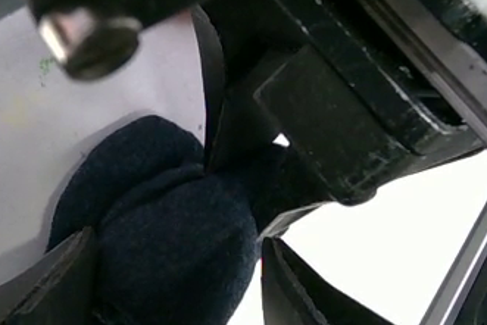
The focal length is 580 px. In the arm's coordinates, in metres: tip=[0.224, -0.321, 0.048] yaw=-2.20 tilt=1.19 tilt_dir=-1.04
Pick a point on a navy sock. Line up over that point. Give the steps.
Navy sock: pixel (158, 303)
Going straight down, the gripper lands at: (147, 235)
Error right in the image ≈ -0.002 m
Error up in the image ≈ -0.018 m
Image right, in the arm's axes = (cos(yaw), sin(yaw)) = (cos(-2.20), sin(-2.20)) = (-0.589, -0.808)
Image up, in the arm's axes = (-sin(yaw), cos(yaw)) = (0.808, -0.589)
Move = error right × image right + error up × image up = -0.002 × (-0.589, -0.808) + (-0.018) × (0.808, -0.589) = (-0.013, 0.012) m
Target = tip + move = (0.224, -0.321) + (-0.013, 0.012) = (0.211, -0.309) m
Distance to move = √((-0.013)² + 0.012²) = 0.018 m
Lined up already (within 0.02 m)? 0.018 < 0.02, so yes
